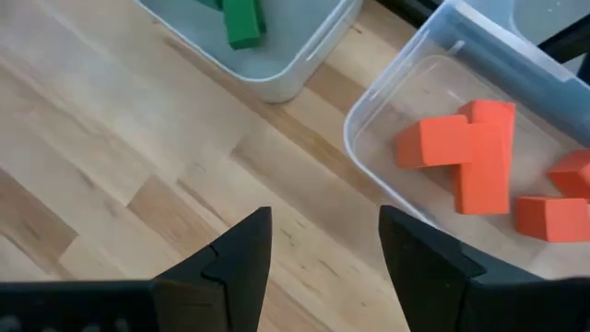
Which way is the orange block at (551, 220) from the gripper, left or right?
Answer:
right
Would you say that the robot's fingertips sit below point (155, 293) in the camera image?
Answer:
no
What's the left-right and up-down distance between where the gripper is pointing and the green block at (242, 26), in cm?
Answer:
5.6 cm to the left, 7.7 cm up
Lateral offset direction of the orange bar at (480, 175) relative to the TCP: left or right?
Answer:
right
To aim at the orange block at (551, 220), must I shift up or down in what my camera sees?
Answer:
down
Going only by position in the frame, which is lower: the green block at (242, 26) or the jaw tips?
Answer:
the jaw tips
